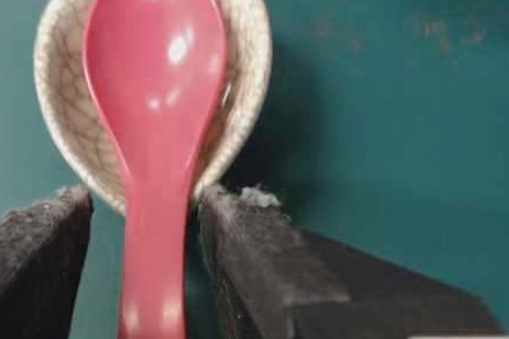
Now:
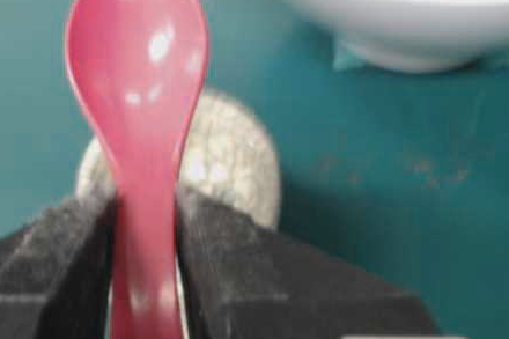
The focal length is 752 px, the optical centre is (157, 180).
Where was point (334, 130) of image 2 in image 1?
out of view
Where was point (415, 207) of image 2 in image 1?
[424, 74]
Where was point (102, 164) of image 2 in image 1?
[65, 23]
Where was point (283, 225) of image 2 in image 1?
[275, 96]
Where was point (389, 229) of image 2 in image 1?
[394, 99]
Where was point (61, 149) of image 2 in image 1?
[22, 18]
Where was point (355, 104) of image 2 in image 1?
out of view
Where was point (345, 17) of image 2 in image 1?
out of view
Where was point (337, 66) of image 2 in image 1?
out of view
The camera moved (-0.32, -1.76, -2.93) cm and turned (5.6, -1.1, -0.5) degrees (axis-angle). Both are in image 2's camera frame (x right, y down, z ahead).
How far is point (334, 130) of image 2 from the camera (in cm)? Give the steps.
In image 1: out of view, so can't triangulate
Depth ≈ 26.9 cm
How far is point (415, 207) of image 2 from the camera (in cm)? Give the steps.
In image 1: (424, 74)
Lens distortion: small
Corrected for the turn = (424, 74) rotated by (-5.6, 1.1, 0.5) degrees = (439, 150)
Shift in y = 150 − 207 = -57 px
Pixels from centre = 150 − 180 = -30 px
Depth = (focal length × move down − pixels from centre × move ahead) ÷ shift = (752 × (-1.76) − (-30) × (-2.93)) ÷ (-57) = (-1323.52 − 87.9) ÷ (-57) = -1411.42 ÷ (-57) = 24.8 cm
